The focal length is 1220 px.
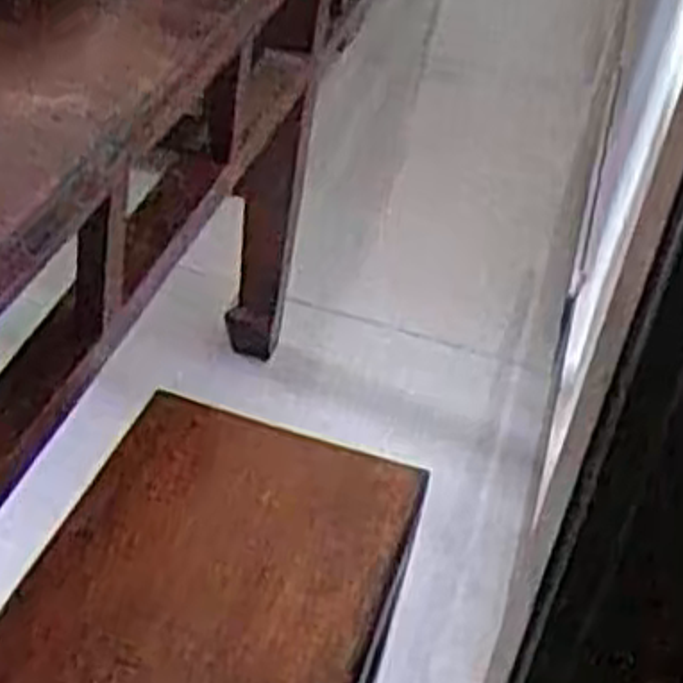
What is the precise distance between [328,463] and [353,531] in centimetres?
5.3

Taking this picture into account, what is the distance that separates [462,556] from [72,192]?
706 mm

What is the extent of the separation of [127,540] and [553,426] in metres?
0.501

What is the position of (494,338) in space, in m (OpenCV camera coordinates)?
(0.168, -0.003, 1.362)

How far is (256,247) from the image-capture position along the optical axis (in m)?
1.374

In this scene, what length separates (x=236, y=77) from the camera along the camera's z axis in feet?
2.898

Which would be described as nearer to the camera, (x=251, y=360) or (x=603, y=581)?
(x=603, y=581)

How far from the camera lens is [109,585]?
0.732m

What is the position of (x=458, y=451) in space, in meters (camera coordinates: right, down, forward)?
(0.114, 0.107, 1.206)

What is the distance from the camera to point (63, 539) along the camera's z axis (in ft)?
2.502

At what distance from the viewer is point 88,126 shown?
580 mm

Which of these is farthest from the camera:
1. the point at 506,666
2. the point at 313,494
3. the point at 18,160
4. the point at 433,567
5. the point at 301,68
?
the point at 433,567

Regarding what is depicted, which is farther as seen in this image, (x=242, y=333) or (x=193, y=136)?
(x=242, y=333)

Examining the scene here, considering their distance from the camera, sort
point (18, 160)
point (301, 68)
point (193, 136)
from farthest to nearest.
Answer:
1. point (301, 68)
2. point (193, 136)
3. point (18, 160)

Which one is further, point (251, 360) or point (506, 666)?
point (251, 360)

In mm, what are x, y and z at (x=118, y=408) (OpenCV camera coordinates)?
(-238, 72, 1295)

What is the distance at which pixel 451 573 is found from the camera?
116.9 cm

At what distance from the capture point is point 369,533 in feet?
2.301

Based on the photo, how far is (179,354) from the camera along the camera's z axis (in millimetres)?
1285

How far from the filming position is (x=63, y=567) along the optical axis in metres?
0.748

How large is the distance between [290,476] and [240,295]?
60.5 centimetres

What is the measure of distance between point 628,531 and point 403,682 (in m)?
0.454

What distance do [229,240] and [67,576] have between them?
0.614 m
